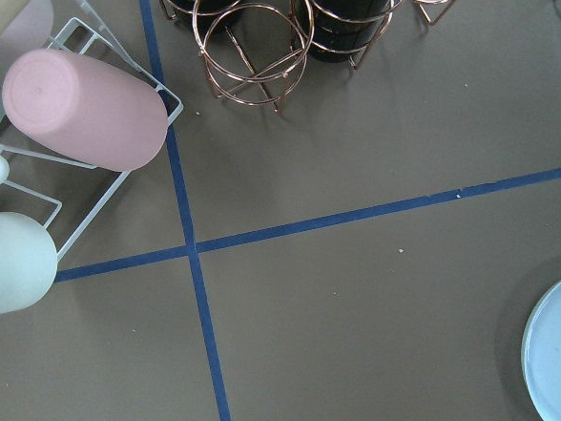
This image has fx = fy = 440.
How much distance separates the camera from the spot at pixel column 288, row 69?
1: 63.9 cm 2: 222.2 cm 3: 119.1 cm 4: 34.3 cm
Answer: 4
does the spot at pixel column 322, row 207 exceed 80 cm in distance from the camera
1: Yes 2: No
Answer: 2
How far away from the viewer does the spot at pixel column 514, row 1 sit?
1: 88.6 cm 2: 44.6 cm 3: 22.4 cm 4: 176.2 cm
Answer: 2
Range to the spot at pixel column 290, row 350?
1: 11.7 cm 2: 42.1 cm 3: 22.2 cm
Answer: 2
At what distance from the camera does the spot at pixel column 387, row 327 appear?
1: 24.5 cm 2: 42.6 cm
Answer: 2
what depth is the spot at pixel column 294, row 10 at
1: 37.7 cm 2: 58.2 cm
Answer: 1
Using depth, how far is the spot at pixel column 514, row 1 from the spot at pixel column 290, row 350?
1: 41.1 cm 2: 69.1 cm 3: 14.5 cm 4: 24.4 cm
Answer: 1
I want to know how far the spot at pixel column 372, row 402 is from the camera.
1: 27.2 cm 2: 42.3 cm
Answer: 2
